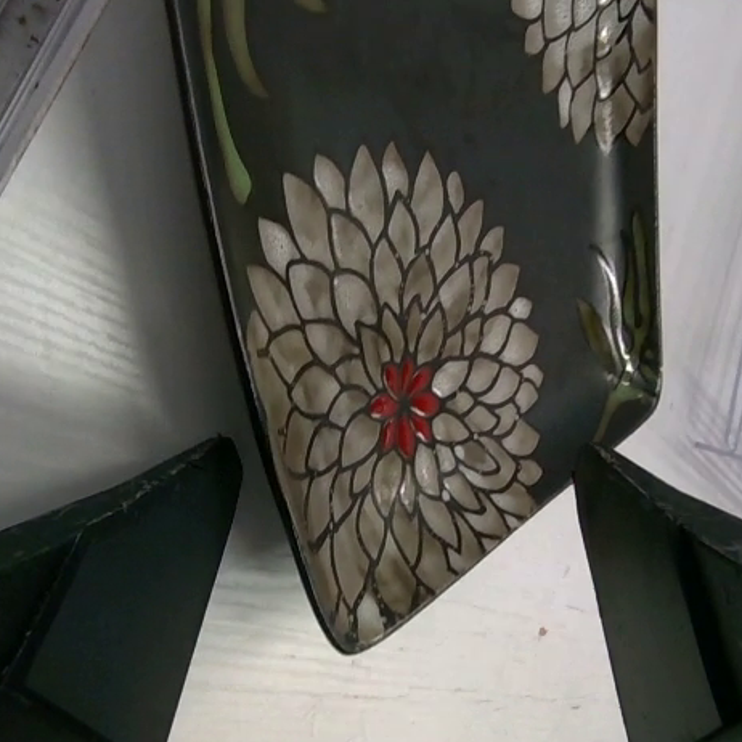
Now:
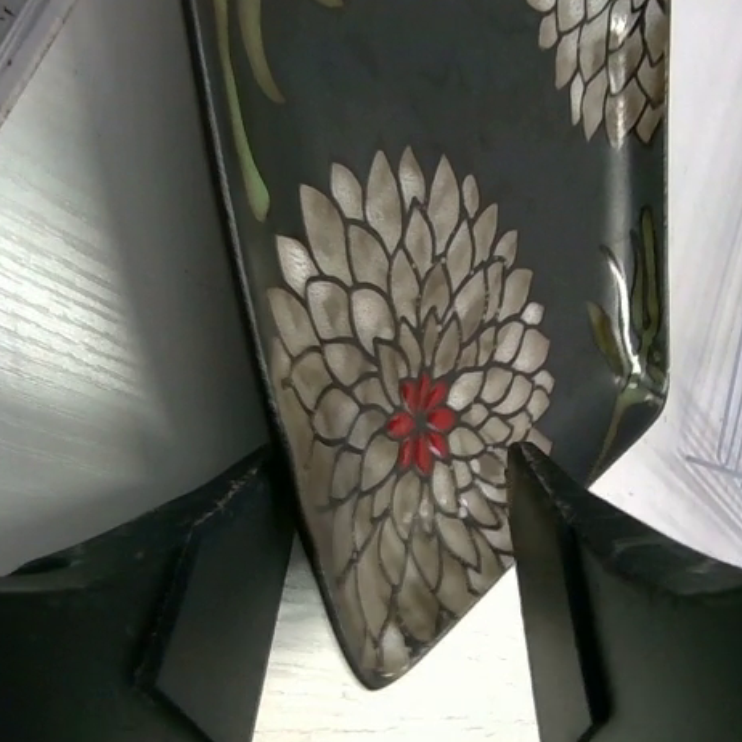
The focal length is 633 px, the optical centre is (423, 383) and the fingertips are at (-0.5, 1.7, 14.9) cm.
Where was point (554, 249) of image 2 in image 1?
[543, 247]
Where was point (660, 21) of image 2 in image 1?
[647, 29]
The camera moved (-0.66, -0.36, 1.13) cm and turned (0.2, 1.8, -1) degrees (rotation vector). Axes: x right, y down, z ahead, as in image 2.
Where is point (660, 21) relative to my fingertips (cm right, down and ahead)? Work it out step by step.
In image 1: (647, 29)
Lens distortion: small
Corrected for the turn = (647, 29) rotated by (-0.2, -1.8, 1) degrees = (630, 39)
Shift in x = 630 - 660 = -30 px
Pixels from centre = 630 - 423 = 207 px
Depth = (focal length * move right - pixels from centre * move ahead) / shift = (633 * (-0.66) - 207 * 1.13) / (-30) = (-417.78 - 233.91) / (-30) = -651.69 / (-30) = 21.7 cm
Right of the camera ~ 8.3 cm
Down from the camera ~ -12.6 cm
From the fingertips = (right, down, depth) - fingertips = (8.3, -12.6, 21.7) - (-0.5, 1.7, 14.9) = (8.8, -14.3, 6.8) cm
If I closed now, would that point be between the fingertips? no
